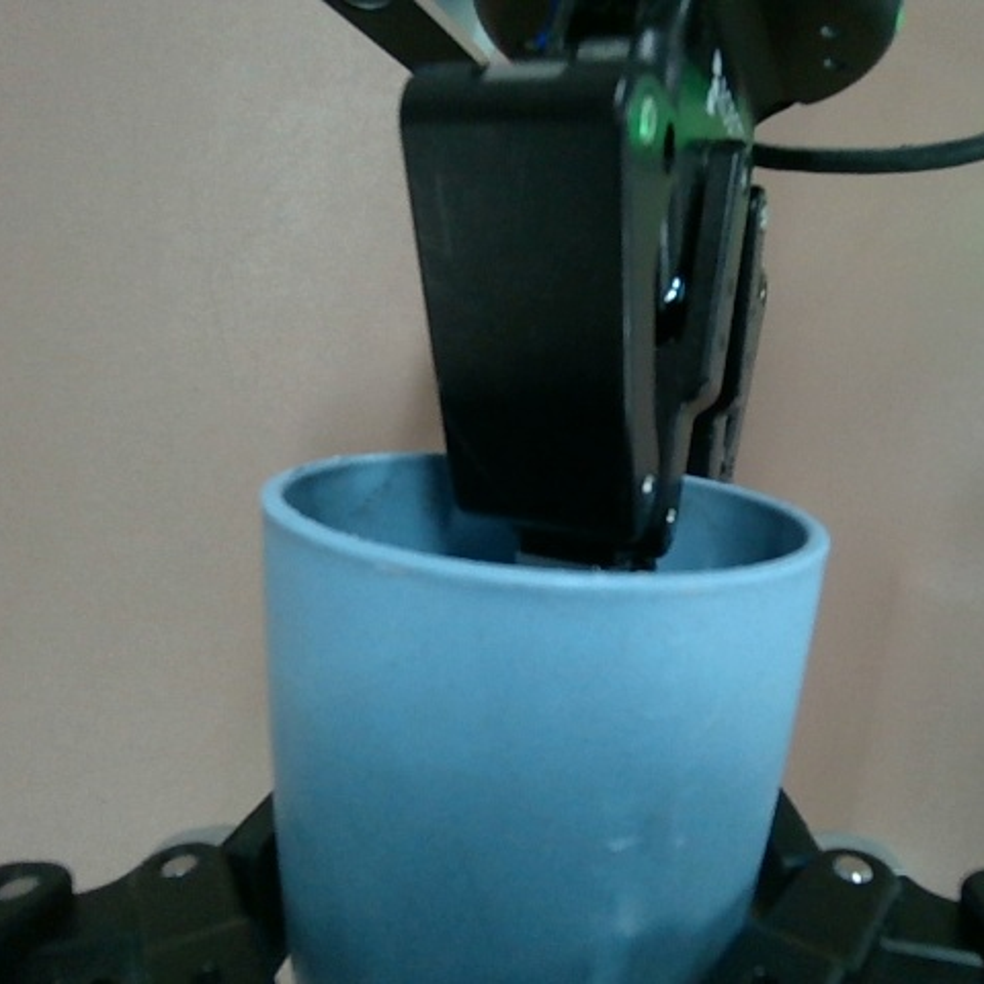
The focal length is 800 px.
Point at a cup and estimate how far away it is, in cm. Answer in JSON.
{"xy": [529, 757], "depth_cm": 8.3}
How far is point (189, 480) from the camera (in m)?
0.389
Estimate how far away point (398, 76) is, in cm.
43.0
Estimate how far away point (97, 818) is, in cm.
37.1
